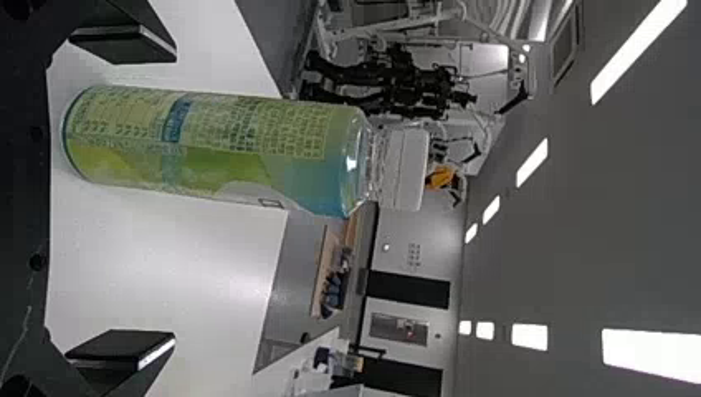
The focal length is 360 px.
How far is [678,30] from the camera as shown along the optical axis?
2.747m

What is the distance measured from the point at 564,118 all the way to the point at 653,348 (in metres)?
3.160

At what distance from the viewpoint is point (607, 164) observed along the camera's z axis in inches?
134.99

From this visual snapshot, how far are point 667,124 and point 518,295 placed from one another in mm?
3403

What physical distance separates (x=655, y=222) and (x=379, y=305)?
27.238 feet

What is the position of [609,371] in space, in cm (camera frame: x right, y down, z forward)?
(210.3, 142.0, 288.4)

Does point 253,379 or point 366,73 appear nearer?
point 253,379

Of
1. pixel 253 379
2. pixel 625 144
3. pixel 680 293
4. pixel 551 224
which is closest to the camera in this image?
pixel 253 379

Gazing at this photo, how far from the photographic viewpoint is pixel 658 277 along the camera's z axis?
251.0 centimetres

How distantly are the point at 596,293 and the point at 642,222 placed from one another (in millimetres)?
848

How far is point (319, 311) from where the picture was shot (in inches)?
188.19

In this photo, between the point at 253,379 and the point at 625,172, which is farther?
the point at 625,172

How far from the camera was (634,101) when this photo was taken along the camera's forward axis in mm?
3161

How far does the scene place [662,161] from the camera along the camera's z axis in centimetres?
267.2

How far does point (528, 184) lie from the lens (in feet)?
18.789

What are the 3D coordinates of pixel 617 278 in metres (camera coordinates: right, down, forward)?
(2.246, 0.688, 2.985)

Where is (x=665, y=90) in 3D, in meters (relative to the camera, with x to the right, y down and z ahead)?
(2.462, -0.839, 2.776)

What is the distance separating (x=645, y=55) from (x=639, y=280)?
1948 mm

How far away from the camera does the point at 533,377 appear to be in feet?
14.418

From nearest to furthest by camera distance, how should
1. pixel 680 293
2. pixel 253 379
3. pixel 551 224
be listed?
pixel 253 379
pixel 680 293
pixel 551 224

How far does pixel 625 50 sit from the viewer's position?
3371 millimetres

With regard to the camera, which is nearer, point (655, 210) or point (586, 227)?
point (655, 210)

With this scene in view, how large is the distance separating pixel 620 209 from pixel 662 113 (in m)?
0.831
